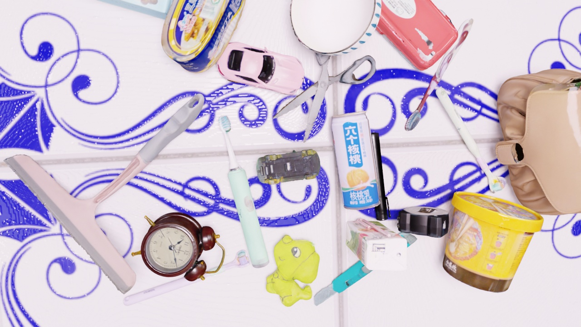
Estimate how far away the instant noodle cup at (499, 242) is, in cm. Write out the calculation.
Edge pixels: (451, 199), (542, 225)
True size ≈ 13.6 cm
Size in the image = √((542 − 451)² + (225 − 199)²) = 95 px
Focal length ≈ 420 px
Distance = focal length × true size ÷ size in the image = 420 × 13.6 ÷ 95 = 60.1 cm
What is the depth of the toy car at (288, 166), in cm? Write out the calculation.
Edge pixels: (256, 172), (320, 162)
True size ≈ 9.1 cm
Size in the image = √((320 − 256)² + (172 − 162)²) = 65 px
Distance = focal length × true size ÷ size in the image = 420 × 9.1 ÷ 65 = 58.8 cm
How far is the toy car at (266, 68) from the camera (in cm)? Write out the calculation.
Edge pixels: (219, 58), (303, 80)
True size ≈ 11.9 cm
Size in the image = √((303 − 219)² + (80 − 58)²) = 87 px
Distance = focal length × true size ÷ size in the image = 420 × 11.9 ÷ 87 = 57.4 cm
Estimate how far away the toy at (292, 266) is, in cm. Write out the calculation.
Edge pixels: (302, 239), (285, 306)
True size ≈ 10.1 cm
Size in the image = √((302 − 285)² + (306 − 239)²) = 69 px
Distance = focal length × true size ÷ size in the image = 420 × 10.1 ÷ 69 = 61.5 cm
